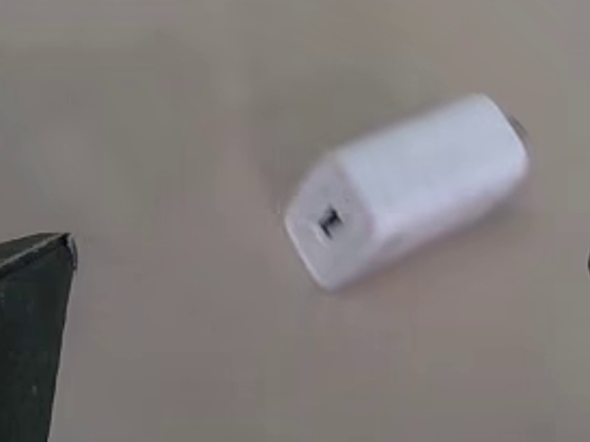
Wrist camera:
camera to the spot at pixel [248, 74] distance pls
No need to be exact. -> Around 21 centimetres.
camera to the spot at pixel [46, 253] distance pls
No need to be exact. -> Around 9 centimetres.
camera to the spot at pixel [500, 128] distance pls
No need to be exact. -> Around 20 centimetres.
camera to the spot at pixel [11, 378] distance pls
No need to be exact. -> Around 8 centimetres.
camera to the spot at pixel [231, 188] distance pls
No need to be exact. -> Around 20 centimetres.
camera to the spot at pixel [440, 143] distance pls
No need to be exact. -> Around 19 centimetres.
